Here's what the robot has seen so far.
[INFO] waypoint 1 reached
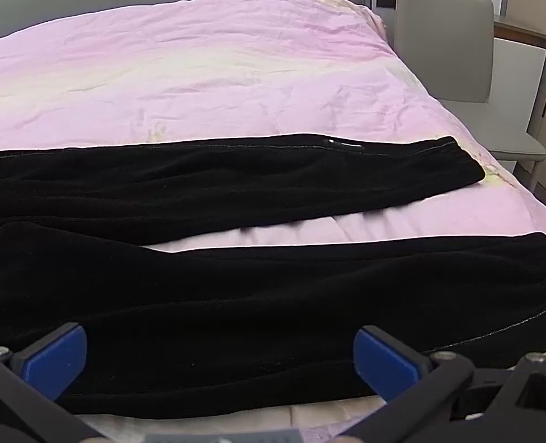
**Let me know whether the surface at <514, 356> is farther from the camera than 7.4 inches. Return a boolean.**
True

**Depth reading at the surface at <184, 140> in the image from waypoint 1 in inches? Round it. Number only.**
25

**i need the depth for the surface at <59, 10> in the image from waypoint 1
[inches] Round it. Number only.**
47

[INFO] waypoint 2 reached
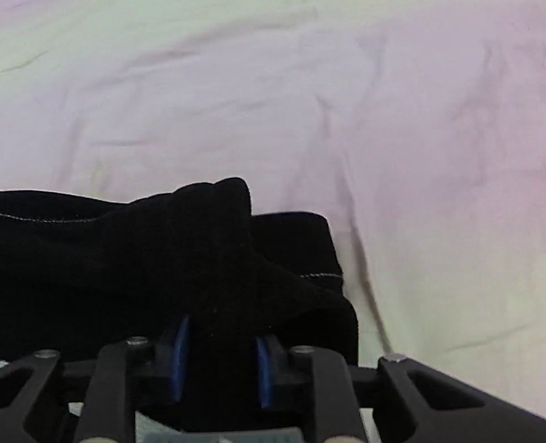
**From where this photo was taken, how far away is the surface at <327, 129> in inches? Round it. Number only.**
13

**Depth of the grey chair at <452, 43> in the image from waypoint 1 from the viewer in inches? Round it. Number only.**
47

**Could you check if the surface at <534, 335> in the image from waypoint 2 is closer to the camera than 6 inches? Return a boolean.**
False

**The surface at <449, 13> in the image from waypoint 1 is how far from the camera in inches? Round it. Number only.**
46

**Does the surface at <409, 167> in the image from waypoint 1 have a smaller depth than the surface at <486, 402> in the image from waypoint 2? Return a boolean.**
False

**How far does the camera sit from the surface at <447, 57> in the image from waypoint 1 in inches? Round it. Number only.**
48

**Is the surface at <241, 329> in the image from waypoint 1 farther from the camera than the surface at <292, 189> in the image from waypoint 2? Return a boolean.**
True

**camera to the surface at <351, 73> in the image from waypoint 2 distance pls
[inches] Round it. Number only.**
14

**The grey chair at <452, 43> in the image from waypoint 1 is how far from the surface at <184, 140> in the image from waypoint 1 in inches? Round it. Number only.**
41

